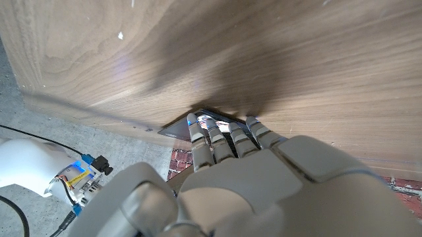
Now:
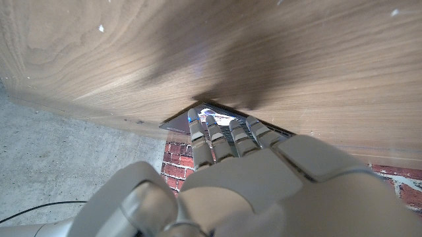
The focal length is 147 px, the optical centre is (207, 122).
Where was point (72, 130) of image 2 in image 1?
[81, 136]
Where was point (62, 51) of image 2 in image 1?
[79, 60]
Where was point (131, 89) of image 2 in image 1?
[143, 97]
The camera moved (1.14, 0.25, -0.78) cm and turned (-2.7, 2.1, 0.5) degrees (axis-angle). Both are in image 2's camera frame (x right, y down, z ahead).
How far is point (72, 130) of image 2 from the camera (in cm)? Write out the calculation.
Same point in image 1: (81, 136)
Lens distortion: small
With the camera's turn undone = (81, 136) rotated by (2.7, -2.1, -0.5) degrees = (72, 131)
Shift in y = 131 − 130 = 1 px, too small to triangulate
Depth by eye ≈ 78.6 cm
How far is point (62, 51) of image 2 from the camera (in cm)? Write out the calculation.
Same point in image 1: (79, 60)
Lens distortion: small, but non-square pixels can throw off triangulation
Depth by eye ≈ 15.1 cm
